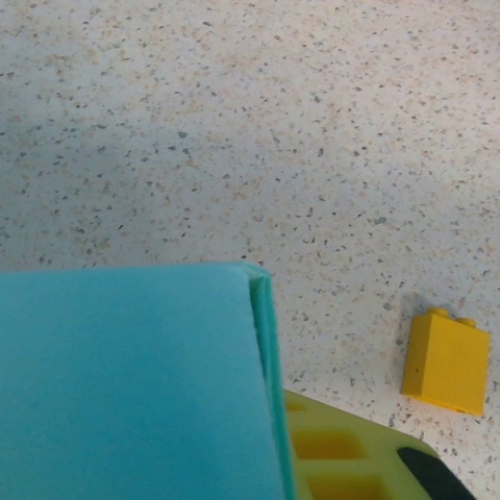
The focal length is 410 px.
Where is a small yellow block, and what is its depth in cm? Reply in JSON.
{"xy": [448, 349], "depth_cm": 18.3}
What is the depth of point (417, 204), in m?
0.218
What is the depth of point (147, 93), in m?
0.199
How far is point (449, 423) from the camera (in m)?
0.190
